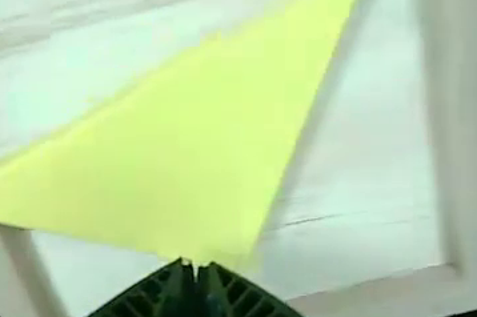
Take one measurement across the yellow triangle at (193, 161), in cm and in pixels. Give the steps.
Real size: about 4.8 cm
Edge pixels: (145, 78), (248, 255)
Size in pixels = sqrt((248 - 145)^2 + (255 - 78)^2) = 205 px
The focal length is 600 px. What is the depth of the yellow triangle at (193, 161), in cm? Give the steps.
Distance = focal length * real size / size in pixels = 600 * 4.8 / 205 = 14.0 cm
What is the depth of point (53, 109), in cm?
13.2
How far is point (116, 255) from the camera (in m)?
0.148
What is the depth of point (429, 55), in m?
0.124
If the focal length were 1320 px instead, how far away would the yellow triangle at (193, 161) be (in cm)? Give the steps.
Distance = focal length * real size / size in pixels = 1320 * 4.8 / 205 = 30.9 cm
